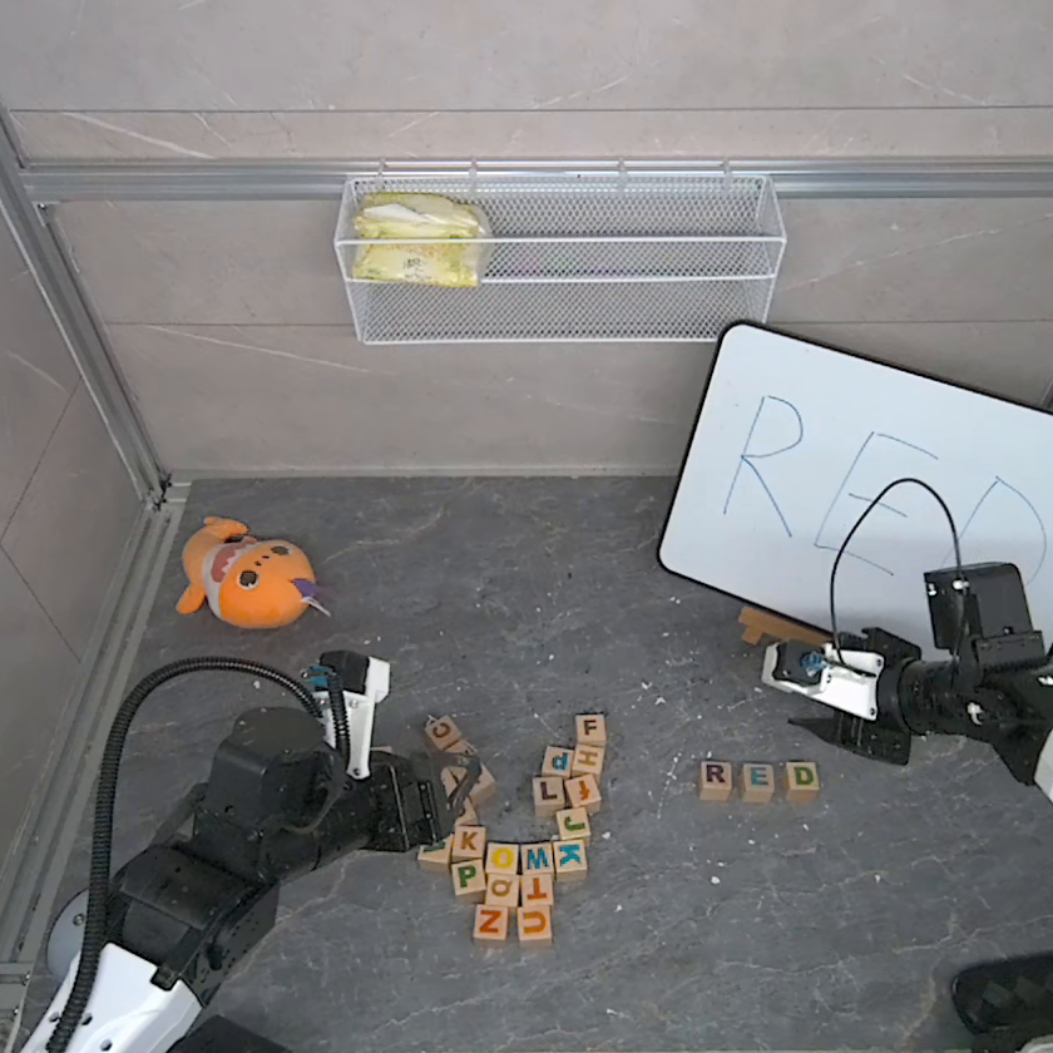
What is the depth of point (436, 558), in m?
1.152
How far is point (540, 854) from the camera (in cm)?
87.4
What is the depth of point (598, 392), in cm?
117.4
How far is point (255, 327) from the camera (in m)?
1.095
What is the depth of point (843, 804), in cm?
93.9
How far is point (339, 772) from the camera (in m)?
0.665
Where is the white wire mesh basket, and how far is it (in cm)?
(411, 277), 88.1 cm
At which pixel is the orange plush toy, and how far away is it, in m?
(242, 578), 1.014 m
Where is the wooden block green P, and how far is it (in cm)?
(469, 878), 86.2 cm
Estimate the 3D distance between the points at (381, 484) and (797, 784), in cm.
65.6
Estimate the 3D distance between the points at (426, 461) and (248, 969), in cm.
67.9
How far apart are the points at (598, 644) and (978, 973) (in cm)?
49.0
